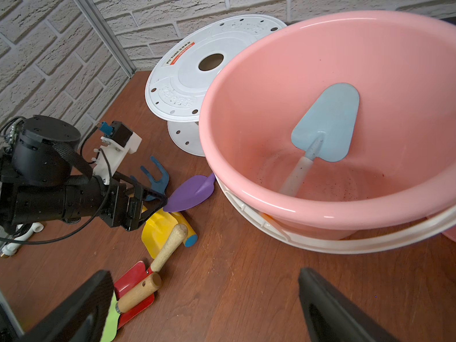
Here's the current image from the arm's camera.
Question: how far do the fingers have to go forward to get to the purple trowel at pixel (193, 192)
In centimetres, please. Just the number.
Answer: 25.4

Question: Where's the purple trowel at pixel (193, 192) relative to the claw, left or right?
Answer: left

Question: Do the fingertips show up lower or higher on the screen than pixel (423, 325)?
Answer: higher

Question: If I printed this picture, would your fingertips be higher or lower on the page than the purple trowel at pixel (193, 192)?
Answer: lower

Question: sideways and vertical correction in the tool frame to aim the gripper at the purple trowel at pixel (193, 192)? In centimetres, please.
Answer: 2.7 to the left and 11.6 down

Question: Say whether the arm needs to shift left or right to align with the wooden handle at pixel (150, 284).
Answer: left

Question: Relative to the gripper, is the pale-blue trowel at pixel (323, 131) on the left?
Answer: no

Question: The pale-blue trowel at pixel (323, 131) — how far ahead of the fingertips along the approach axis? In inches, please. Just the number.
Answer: 7.5

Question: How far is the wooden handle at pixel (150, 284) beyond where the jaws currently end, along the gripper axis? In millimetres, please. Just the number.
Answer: 122

